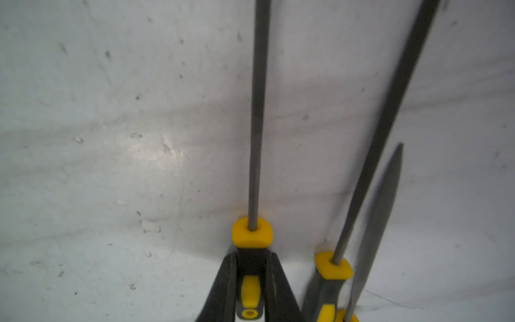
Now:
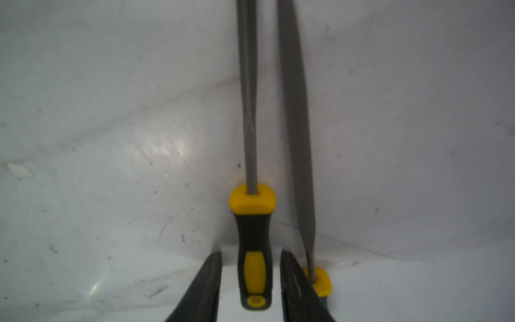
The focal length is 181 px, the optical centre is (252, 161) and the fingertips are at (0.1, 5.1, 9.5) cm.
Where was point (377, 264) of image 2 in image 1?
[390, 309]
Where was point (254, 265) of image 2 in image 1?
[327, 315]
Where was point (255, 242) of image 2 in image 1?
[331, 297]
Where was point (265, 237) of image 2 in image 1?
[337, 294]
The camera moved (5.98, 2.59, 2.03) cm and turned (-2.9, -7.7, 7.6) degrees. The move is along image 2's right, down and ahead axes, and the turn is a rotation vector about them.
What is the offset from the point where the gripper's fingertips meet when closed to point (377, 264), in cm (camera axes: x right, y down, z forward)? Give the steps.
Same point in image 1: (390, 309)
Lens distortion: small
Without the rotation = (390, 309) rotated by (2.9, 7.7, -7.6) degrees = (447, 289)
Parallax in x = 447 - 377 = 70 px
Pixels from centre = 447 - 252 = 195 px
Depth = (focal length * move right - pixels from centre * move ahead) / parallax = (181 * 5.98 - 195 * 2.03) / 70 = (1082.38 - 395.85) / 70 = 686.53 / 70 = 9.8 cm
Right of the camera ~ 6.8 cm
Down from the camera ~ 5.2 cm
Offset = (right, down, depth) - fingertips = (6.8, 5.2, 9.8) - (0.1, 5.1, 9.5) = (6.7, 0.1, 0.3) cm
Between the fingers? no
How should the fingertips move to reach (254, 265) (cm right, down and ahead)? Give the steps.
Same point in image 1: (327, 315)
Lens distortion: small
Without the rotation = (327, 315) rotated by (2.9, 7.7, -7.6) degrees = (374, 297)
Parallax in x = 374 - 254 = 120 px
Pixels from centre = 374 - 252 = 122 px
Depth = (focal length * move right - pixels from centre * move ahead) / parallax = (181 * 5.98 - 122 * 2.03) / 120 = (1082.38 - 247.66) / 120 = 834.72 / 120 = 7.0 cm
Right of the camera ~ 0.1 cm
Down from the camera ~ 3.7 cm
Offset = (right, down, depth) - fingertips = (0.1, 3.7, 7.0) - (0.1, 5.1, 9.5) = (0.0, -1.4, -2.5) cm
Between the fingers? no
